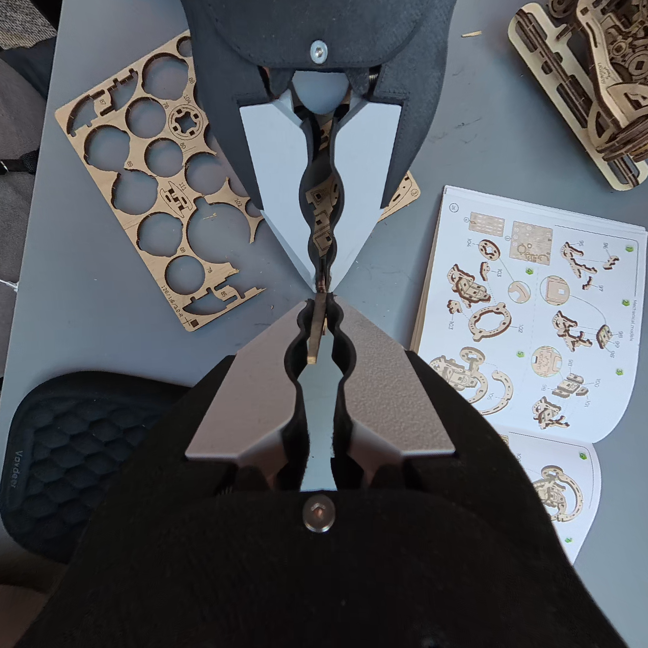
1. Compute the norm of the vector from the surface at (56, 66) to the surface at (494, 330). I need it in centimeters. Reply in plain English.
From the surface at (56, 66) to the surface at (494, 330) it is 33.4 cm.
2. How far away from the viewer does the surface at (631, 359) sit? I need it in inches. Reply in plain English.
The camera is separated from the surface at (631, 359) by 6.9 in.
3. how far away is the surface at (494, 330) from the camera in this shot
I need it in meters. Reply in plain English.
The camera sees the surface at (494, 330) at a depth of 0.176 m.
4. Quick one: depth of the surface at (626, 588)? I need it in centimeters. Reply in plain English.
The distance from the camera to the surface at (626, 588) is 19.8 cm.
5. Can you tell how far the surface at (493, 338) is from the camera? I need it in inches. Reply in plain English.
Looking through the camera, the surface at (493, 338) is about 6.9 in away.
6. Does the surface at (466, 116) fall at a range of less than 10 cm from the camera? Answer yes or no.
no
